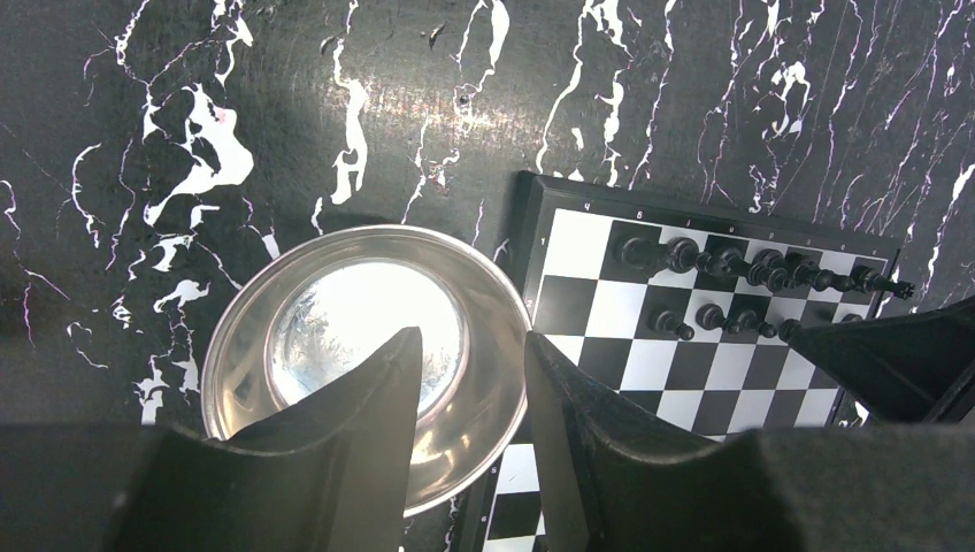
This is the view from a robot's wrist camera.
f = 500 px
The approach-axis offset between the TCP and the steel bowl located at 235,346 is 2.1 cm.
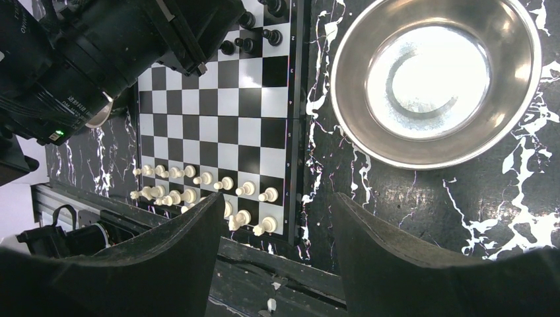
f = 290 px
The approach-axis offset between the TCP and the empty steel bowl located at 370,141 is 8.9 cm.
